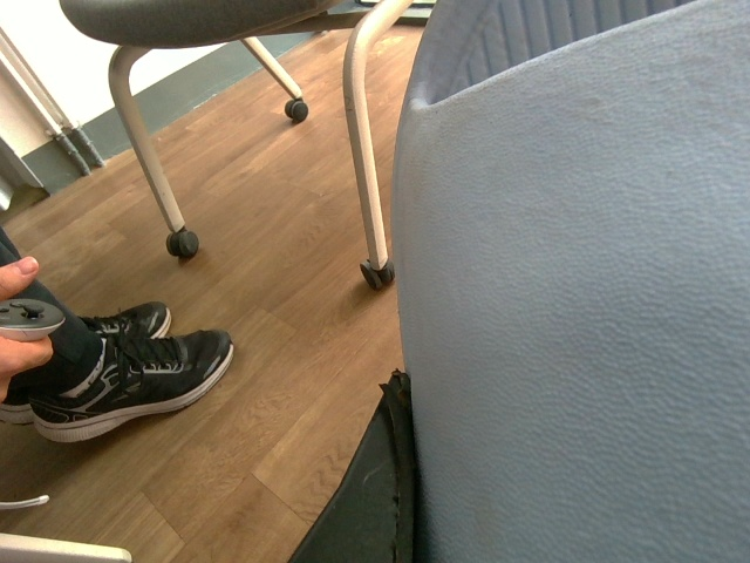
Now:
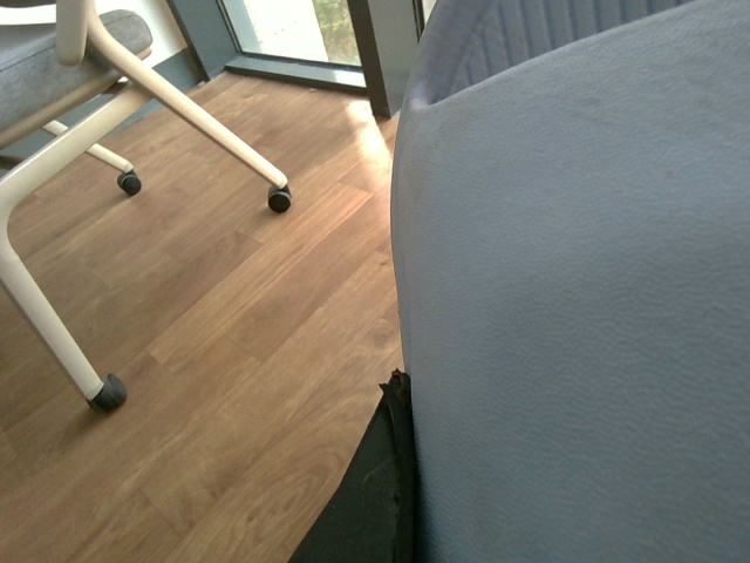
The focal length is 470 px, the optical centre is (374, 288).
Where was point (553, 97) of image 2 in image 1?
on the gripper
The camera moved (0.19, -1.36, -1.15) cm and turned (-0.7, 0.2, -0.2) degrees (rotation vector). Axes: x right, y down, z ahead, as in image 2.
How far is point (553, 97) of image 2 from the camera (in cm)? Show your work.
Match in image 1: it moves with the camera, so can't triangulate
Depth by eye ~ 6.6 cm
